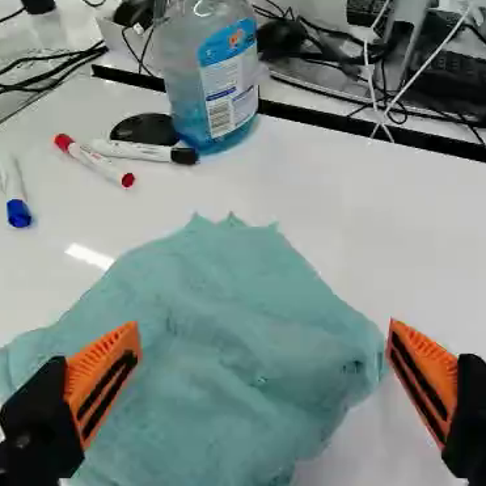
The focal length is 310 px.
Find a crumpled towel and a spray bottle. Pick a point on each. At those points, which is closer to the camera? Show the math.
Crumpled towel: at (222, 366), depth ≈ 18.8 cm
Spray bottle: at (211, 51), depth ≈ 28.5 cm
Comparison: 18.8 < 28.5
Closer: crumpled towel
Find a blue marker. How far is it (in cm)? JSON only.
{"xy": [16, 193], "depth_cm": 30.7}
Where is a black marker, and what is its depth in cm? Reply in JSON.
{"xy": [144, 151], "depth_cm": 34.5}
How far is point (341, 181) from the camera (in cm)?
33.9
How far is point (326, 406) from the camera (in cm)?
17.3
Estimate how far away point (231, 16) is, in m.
0.283
